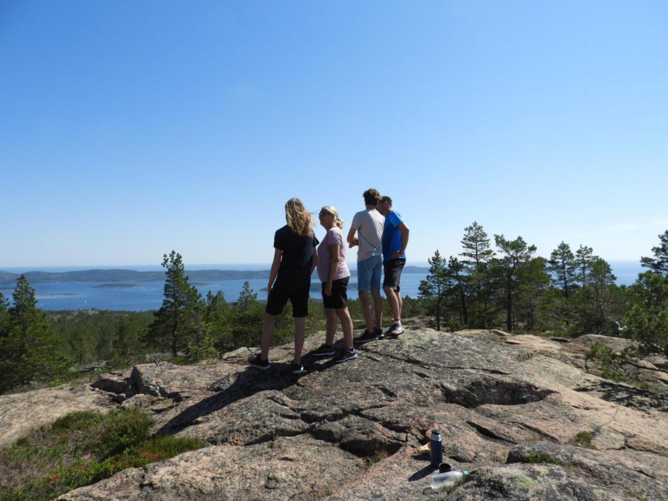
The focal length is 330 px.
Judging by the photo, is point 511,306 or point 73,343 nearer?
point 511,306

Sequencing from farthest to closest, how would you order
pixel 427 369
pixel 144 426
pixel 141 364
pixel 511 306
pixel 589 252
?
pixel 589 252, pixel 511 306, pixel 141 364, pixel 427 369, pixel 144 426

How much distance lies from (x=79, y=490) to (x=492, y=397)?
18.9 ft

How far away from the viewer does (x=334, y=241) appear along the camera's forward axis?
564 cm

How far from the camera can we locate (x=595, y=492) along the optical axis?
8.09 ft

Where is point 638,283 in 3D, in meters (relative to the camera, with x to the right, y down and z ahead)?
(14.86, 1.61, 15.97)

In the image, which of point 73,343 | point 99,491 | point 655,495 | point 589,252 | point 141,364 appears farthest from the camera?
point 73,343

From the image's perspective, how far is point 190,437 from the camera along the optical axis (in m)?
4.50

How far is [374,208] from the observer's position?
6719 millimetres

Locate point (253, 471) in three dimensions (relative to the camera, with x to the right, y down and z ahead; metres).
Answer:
(-0.89, 2.43, 3.60)

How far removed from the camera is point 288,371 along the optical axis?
20.4 ft

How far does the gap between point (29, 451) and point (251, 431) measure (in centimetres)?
364

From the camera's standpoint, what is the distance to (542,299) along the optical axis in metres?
30.4

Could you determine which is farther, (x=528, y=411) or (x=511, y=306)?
(x=511, y=306)

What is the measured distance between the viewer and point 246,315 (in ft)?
104

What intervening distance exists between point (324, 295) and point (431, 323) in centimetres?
3556

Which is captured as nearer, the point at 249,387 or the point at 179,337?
the point at 249,387

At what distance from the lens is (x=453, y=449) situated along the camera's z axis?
12.2ft

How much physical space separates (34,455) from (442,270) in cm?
3228

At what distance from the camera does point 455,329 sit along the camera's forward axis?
25.6 m

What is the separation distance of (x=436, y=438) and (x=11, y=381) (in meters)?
42.1

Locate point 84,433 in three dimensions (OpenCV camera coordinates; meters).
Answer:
(-4.22, 3.10, 5.55)

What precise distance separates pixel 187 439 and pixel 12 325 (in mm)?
38070
